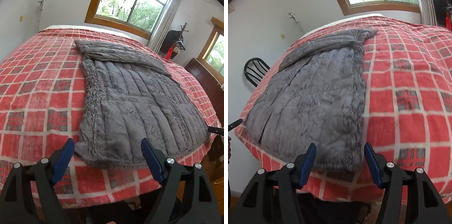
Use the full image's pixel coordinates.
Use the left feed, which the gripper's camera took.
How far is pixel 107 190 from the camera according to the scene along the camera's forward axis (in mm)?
121

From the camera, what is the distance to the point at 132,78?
0.960 ft

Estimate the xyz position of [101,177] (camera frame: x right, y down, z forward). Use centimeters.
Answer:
(-1.5, 9.4, 13.2)

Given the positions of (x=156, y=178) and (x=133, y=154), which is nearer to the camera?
(x=156, y=178)

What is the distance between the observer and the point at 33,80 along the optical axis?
0.684ft

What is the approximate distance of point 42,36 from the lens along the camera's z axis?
45.0cm

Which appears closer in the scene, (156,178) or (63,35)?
(156,178)

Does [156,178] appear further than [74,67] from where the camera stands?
No

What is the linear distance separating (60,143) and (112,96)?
0.133 meters

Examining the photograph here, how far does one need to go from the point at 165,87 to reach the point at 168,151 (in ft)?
0.811

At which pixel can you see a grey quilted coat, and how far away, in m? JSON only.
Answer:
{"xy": [134, 103], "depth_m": 0.219}

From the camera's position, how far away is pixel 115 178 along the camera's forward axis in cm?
13.6

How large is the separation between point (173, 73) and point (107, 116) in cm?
66.0

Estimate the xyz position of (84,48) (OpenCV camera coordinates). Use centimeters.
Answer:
(-9.5, -22.8, 32.4)

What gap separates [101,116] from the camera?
16.8cm

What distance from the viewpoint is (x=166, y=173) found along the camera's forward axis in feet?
0.201

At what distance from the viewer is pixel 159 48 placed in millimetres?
1959

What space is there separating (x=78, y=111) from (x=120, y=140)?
0.310 ft

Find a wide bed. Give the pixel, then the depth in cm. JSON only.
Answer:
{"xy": [21, 107], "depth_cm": 15.6}
